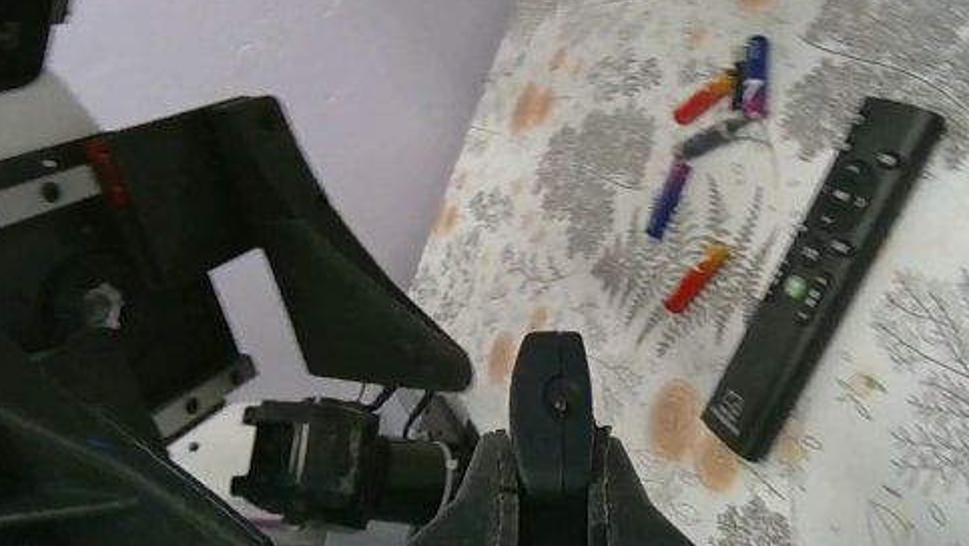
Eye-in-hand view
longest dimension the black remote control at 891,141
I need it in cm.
approximately 14.9 centimetres
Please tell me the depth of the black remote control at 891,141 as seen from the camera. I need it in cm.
approximately 29.4 centimetres
